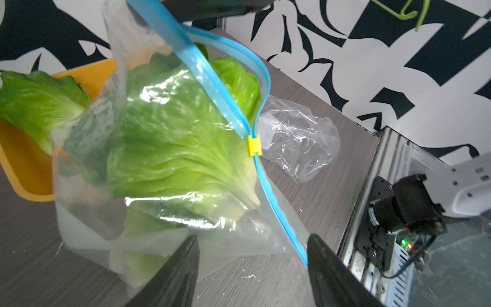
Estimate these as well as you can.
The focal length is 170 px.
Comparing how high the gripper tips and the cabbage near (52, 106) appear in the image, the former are lower.
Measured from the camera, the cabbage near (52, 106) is 266 millimeters away.
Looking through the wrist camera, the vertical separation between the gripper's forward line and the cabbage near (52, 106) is 22 millimeters up.
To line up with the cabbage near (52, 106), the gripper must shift left.
